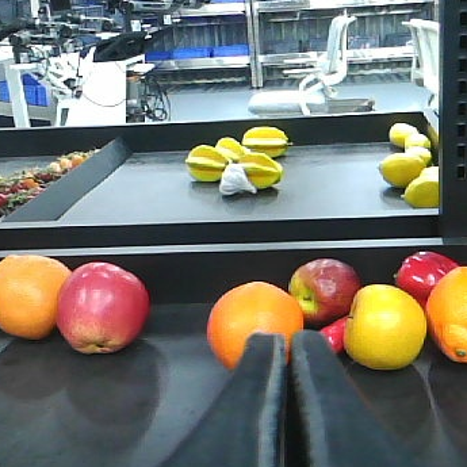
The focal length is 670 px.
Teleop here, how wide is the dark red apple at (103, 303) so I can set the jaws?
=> 9 centimeters
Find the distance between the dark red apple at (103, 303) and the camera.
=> 69 centimeters
